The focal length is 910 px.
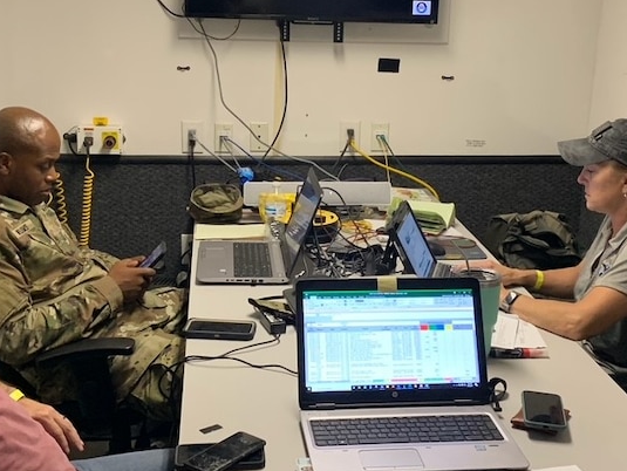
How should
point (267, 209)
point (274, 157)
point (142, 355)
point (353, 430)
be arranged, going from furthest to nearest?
point (274, 157)
point (267, 209)
point (142, 355)
point (353, 430)

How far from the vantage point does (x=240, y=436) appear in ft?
5.64

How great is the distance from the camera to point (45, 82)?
3.81 meters

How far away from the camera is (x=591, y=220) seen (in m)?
4.14

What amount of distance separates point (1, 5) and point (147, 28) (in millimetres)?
594

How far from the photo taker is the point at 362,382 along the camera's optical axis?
73.7 inches

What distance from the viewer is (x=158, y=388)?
243 cm

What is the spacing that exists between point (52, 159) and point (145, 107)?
1.35 meters

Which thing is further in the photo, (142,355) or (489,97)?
(489,97)

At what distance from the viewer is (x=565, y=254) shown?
11.9ft

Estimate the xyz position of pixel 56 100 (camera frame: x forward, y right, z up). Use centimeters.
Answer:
(384, -108, 57)

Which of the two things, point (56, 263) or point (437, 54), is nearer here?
point (56, 263)

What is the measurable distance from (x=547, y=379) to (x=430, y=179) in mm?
2130

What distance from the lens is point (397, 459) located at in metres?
1.67

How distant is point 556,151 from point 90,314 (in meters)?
2.54

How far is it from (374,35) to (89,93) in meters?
1.25

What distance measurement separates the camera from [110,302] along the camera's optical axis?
98.3 inches

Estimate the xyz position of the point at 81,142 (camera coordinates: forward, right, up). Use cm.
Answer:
(385, -98, 40)

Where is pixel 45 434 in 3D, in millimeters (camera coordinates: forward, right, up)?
(1843, -537, -397)

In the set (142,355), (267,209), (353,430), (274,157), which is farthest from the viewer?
(274,157)

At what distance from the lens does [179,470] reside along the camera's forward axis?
163 cm

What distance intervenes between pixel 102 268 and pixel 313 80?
1543 mm

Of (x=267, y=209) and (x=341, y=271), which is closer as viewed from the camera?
(x=341, y=271)
